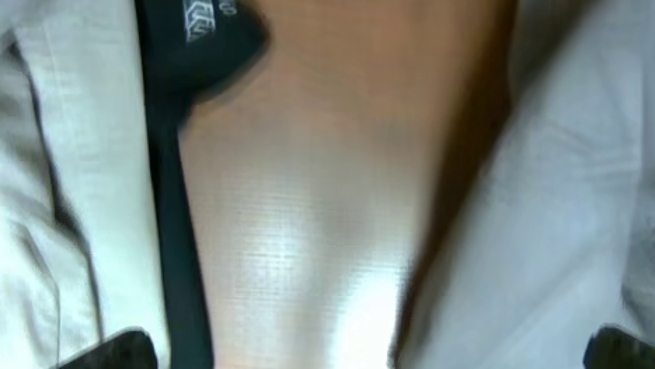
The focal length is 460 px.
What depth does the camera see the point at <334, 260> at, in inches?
~11.9 inches
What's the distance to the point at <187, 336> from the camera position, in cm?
~31.2 centimeters
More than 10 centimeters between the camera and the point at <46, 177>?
Yes
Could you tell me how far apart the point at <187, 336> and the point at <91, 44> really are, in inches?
~7.4 inches
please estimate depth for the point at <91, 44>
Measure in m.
~0.239 meters
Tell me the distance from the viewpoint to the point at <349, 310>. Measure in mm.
~314 millimeters
